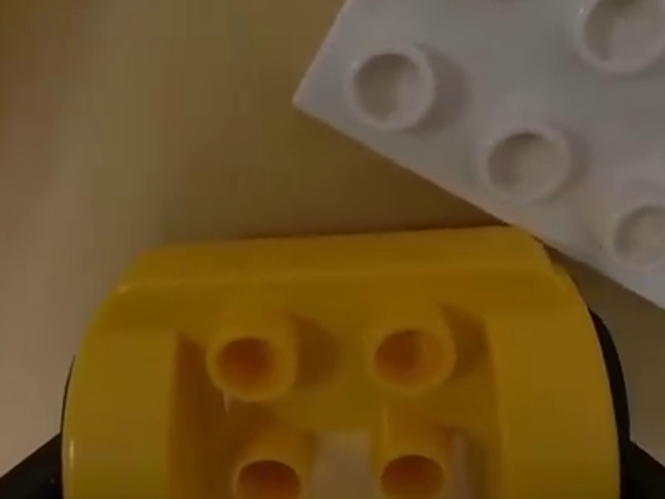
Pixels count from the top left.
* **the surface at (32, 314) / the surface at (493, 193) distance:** 6.9 cm
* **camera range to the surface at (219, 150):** 8.3 cm
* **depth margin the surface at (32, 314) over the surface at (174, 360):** 3.0 cm
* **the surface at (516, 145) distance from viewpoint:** 7.1 cm
